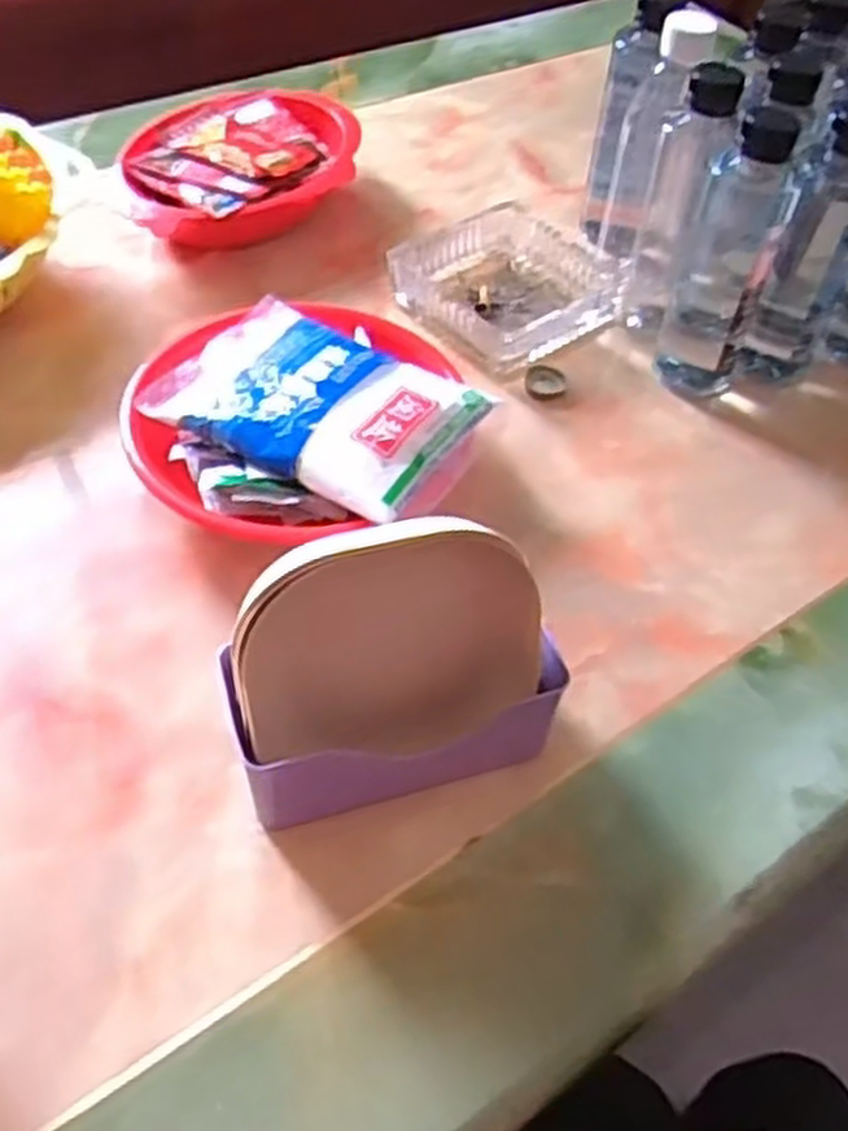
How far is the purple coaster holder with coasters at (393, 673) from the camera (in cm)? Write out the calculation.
Edges: (225, 705), (541, 618)
Physical size ≈ 14.3 cm
Size in the image = √((541 − 225)² + (705 − 618)²) = 328 px
Focal length ≈ 1010 px
Distance from the camera = focal length × physical size / size in the image = 1010 × 14.3 / 328 = 44.0 cm
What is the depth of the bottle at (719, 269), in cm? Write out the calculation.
Edges: (774, 104), (685, 397)
Physical size ≈ 18.9 cm
Size in the image = √((774 − 685)² + (397 − 104)²) = 306 px
Distance from the camera = focal length × physical size / size in the image = 1010 × 18.9 / 306 = 62.4 cm
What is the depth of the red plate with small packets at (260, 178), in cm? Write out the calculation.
Edges: (131, 204), (362, 132)
Physical size ≈ 17.8 cm
Size in the image = √((362 − 131)² + (204 − 132)²) = 242 px
Distance from the camera = focal length × physical size / size in the image = 1010 × 17.8 / 242 = 74.3 cm
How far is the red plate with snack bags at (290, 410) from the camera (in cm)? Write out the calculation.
Edges: (203, 342), (460, 472)
Physical size ≈ 16.6 cm
Size in the image = √((460 − 203)² + (472 − 342)²) = 288 px
Distance from the camera = focal length × physical size / size in the image = 1010 × 16.6 / 288 = 58.2 cm
